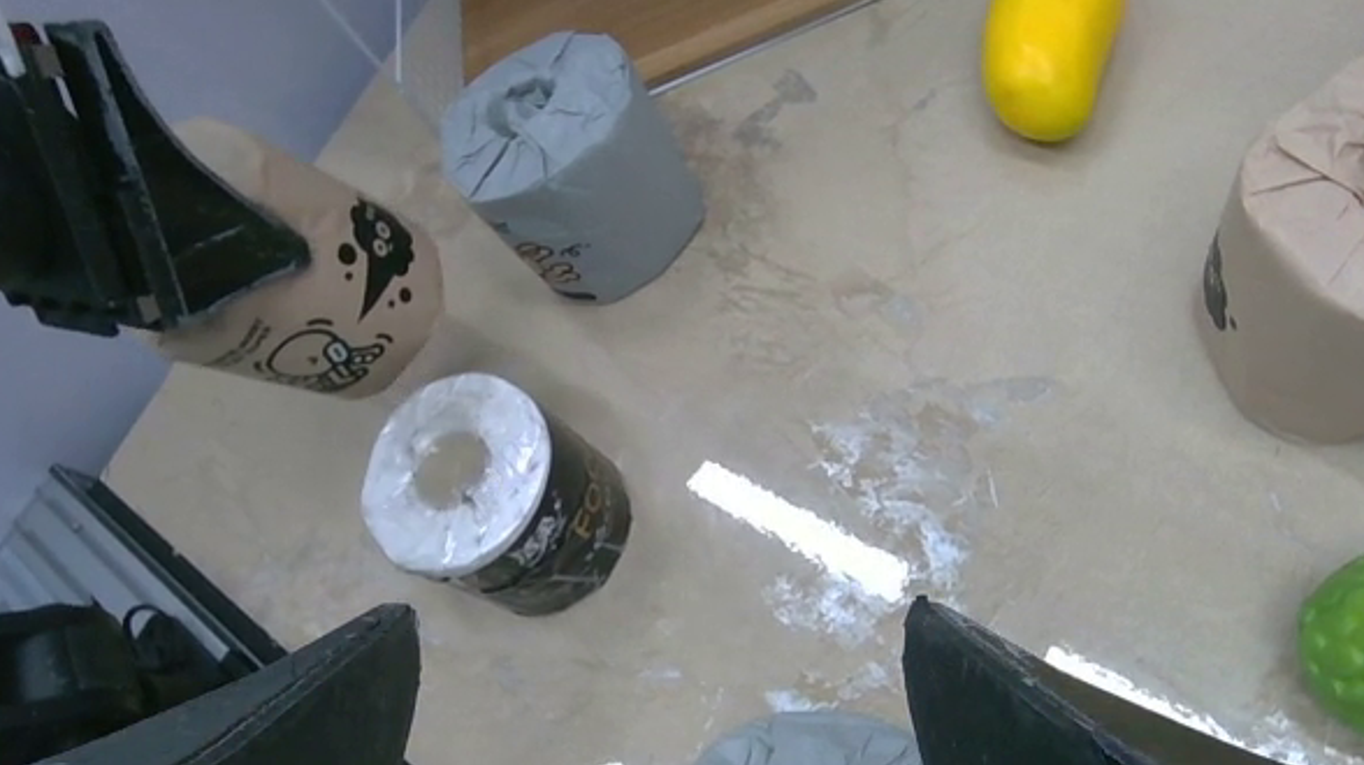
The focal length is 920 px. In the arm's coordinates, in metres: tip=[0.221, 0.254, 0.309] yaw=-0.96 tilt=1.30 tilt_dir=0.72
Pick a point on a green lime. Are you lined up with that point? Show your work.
Green lime: at (1346, 617)
Where the gripper would land if lowered vertically: (865, 758)
Offset right in the image ≈ 0.160 m
Offset up in the image ≈ 0.048 m
Image right, in the arm's axes = (cos(yaw), sin(yaw)) = (cos(-0.96), sin(-0.96)) = (0.574, -0.819)
Image up, in the arm's axes = (-sin(yaw), cos(yaw)) = (0.819, 0.574)
Move = offset right × image right + offset up × image up = 0.160 × (0.574, -0.819) + 0.048 × (0.819, 0.574) = (0.131, -0.103) m
Goal = tip + move = (0.221, 0.254) + (0.131, -0.103) = (0.352, 0.151) m
Distance to move = √(0.131² + (-0.103)²) = 0.167 m
Lined up (within 0.02 m)? 0.167 ≥ 0.02, so no
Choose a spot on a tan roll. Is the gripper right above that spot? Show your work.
Tan roll: at (1293, 293)
Where the gripper would land if lowered vertically: (865, 758)
Offset right in the image ≈ 0.159 m
Offset up in the image ≈ 0.151 m
Image right, in the arm's axes = (cos(yaw), sin(yaw)) = (cos(-0.96), sin(-0.96)) = (0.574, -0.819)
Image up, in the arm's axes = (-sin(yaw), cos(yaw)) = (0.819, 0.574)
Move = offset right × image right + offset up × image up = 0.159 × (0.574, -0.819) + 0.151 × (0.819, 0.574) = (0.215, -0.044) m
Goal = tip + move = (0.221, 0.254) + (0.215, -0.044) = (0.436, 0.210) m
Distance to move = √(0.215² + (-0.044)²) = 0.219 m
Lined up (within 0.02 m)? 0.219 ≥ 0.02, so no
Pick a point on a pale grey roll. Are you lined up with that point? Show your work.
Pale grey roll: at (562, 149)
Where the gripper would land if lowered vertically: (865, 758)
Offset right in the image ≈ -0.121 m
Offset up in the image ≈ 0.296 m
Image right, in the arm's axes = (cos(yaw), sin(yaw)) = (cos(-0.96), sin(-0.96)) = (0.574, -0.819)
Image up, in the arm's axes = (-sin(yaw), cos(yaw)) = (0.819, 0.574)
Move = offset right × image right + offset up × image up = -0.121 × (0.574, -0.819) + 0.296 × (0.819, 0.574) = (0.173, 0.269) m
Goal = tip + move = (0.221, 0.254) + (0.173, 0.269) = (0.394, 0.523) m
Distance to move = √(0.173² + 0.269²) = 0.320 m
Lined up (within 0.02 m)? 0.320 ≥ 0.02, so no
